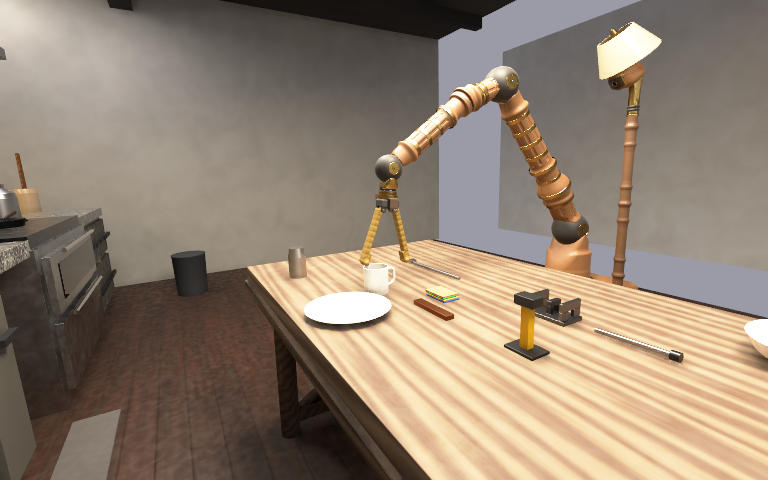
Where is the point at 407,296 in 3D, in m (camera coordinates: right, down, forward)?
(0.078, 0.188, 1.227)

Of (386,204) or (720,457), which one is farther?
(386,204)

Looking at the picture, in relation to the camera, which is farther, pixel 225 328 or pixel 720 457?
pixel 225 328

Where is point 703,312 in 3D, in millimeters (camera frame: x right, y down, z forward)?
(886, 201, 1022)

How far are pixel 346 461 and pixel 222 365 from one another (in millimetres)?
1221

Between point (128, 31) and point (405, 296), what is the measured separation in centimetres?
457.4

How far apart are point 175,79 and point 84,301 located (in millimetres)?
2999

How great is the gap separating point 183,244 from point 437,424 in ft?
15.203

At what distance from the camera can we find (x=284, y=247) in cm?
511.3

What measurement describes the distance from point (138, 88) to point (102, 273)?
81.52 inches

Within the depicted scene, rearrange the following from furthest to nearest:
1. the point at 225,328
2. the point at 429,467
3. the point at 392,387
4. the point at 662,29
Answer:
the point at 662,29 > the point at 225,328 > the point at 392,387 > the point at 429,467

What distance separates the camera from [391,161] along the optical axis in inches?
47.70

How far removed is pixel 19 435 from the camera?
1.470 metres

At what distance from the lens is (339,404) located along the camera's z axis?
2.516 ft

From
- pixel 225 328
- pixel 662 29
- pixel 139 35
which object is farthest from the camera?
pixel 662 29

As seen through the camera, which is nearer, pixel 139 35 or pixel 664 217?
pixel 139 35

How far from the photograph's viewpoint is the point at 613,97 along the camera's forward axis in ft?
16.937

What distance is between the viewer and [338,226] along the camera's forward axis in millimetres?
5472

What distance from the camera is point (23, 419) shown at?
1.521m

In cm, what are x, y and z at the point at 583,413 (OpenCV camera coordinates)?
(33.8, 29.4, 62.5)

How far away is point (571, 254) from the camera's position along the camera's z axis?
157.6 centimetres

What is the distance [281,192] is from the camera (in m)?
4.982

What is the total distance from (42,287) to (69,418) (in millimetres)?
695
